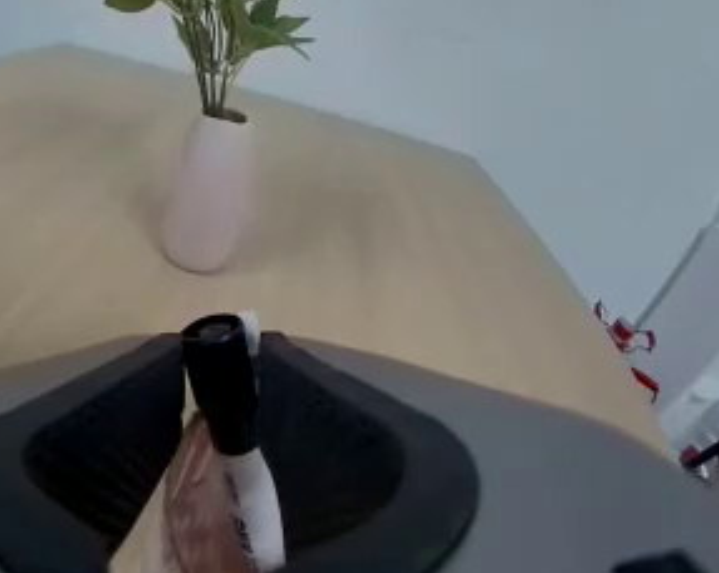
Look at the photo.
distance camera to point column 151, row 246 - 0.28 metres
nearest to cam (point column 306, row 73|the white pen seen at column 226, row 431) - The white pen seen at column 226, row 431
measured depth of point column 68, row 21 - 0.54 metres
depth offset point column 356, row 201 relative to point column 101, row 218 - 0.21 metres
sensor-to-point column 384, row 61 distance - 0.71 metres
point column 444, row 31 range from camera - 0.68 metres
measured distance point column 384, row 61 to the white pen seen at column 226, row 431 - 0.78 metres
